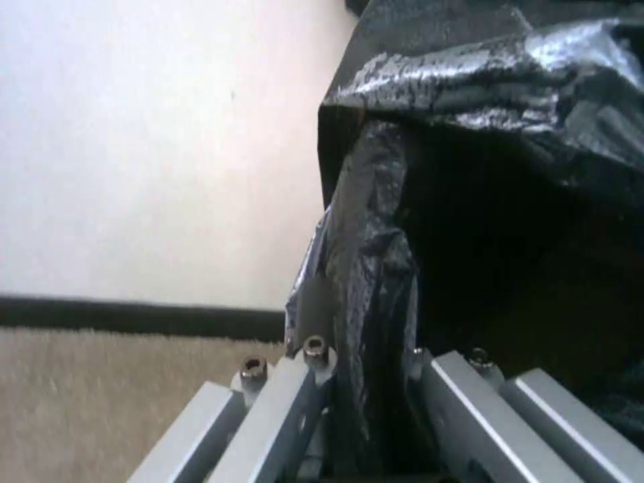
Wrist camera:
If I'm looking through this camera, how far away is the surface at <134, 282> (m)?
The surface at <134, 282> sits about 0.503 m away.

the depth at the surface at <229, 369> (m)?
The depth is 0.540 m.

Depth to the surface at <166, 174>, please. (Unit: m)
Roughly 0.412 m from the viewpoint.

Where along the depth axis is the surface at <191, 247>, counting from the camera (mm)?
Roughly 476 mm.

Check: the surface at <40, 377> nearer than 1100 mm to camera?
Yes.

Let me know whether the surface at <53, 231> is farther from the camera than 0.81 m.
No.

